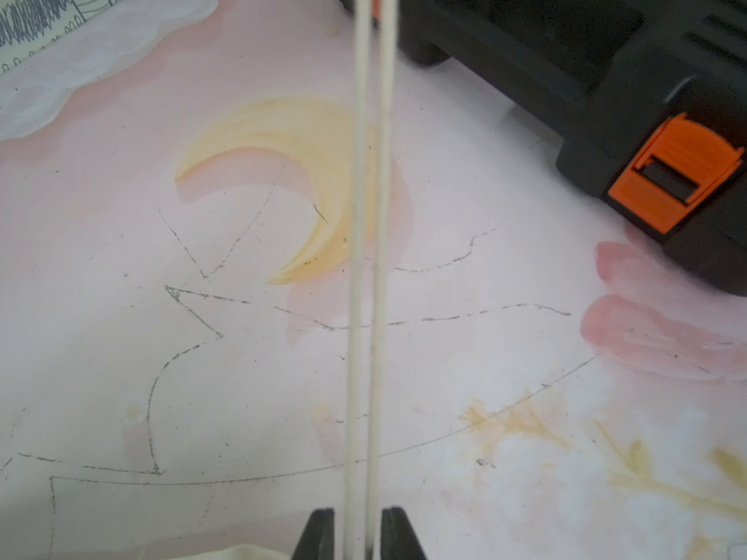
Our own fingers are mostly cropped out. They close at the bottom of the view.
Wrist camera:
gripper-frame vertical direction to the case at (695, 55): Up
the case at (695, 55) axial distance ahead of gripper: 13.5 cm
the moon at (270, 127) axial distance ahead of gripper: 24.1 cm
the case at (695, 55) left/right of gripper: Right
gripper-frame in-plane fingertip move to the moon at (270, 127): Left by 6.4 cm / up by 8.3 cm
